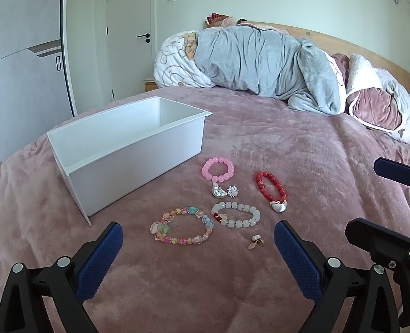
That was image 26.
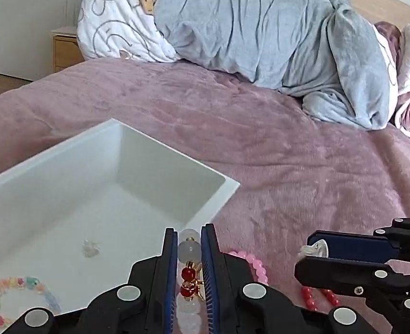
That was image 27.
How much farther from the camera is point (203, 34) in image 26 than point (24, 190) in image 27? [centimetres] 65.2 centimetres
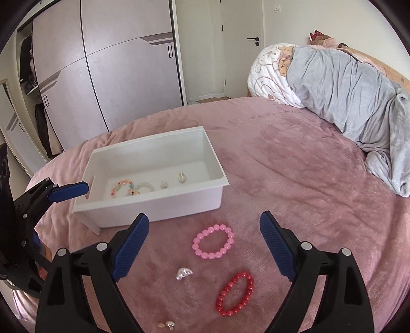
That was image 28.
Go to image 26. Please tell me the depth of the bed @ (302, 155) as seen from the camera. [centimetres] 40.4 centimetres
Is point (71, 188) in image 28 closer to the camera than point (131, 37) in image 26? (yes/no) yes
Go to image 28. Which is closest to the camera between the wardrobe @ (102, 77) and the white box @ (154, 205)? the white box
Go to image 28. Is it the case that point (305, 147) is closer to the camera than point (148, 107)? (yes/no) yes
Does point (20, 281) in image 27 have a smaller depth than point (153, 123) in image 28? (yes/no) yes
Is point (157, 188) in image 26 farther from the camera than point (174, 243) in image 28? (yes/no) yes
